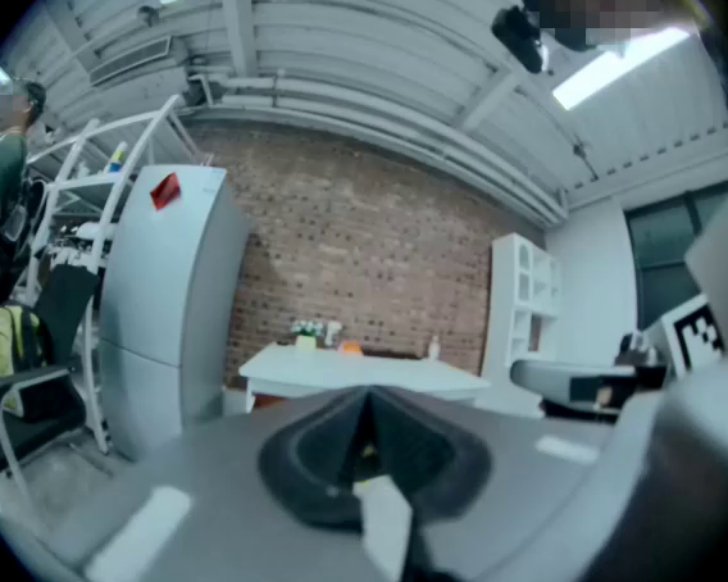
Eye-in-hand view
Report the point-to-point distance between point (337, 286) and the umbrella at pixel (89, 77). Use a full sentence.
No umbrella in view, so I can't say.
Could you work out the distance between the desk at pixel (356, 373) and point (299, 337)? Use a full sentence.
A string stretched from the desk at pixel (356, 373) to point (299, 337) would measure 0.48m.
